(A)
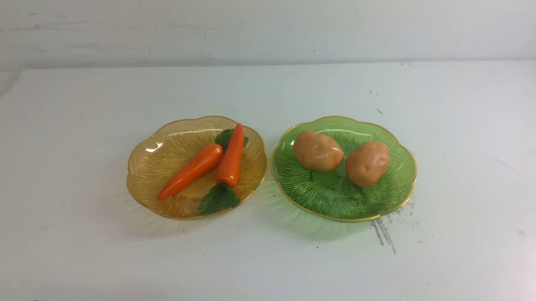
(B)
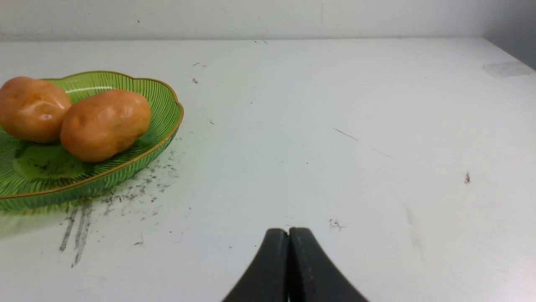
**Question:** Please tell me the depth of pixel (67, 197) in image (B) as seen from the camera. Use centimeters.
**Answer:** Approx. 32.4 cm.

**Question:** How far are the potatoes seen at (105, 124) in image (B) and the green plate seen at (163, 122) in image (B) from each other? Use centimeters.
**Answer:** Approx. 7.2 cm.

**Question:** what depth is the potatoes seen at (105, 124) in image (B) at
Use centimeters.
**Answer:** Approx. 37.0 cm.

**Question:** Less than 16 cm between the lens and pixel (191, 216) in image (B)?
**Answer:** No.

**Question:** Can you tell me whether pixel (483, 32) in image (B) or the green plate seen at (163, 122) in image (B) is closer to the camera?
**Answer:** The green plate seen at (163, 122) in image (B).

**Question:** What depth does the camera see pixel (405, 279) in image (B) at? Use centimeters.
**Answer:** Approx. 27.7 cm.

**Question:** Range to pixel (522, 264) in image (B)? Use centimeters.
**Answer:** Approx. 28.8 cm.

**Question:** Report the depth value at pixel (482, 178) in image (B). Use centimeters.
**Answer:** Approx. 37.6 cm.

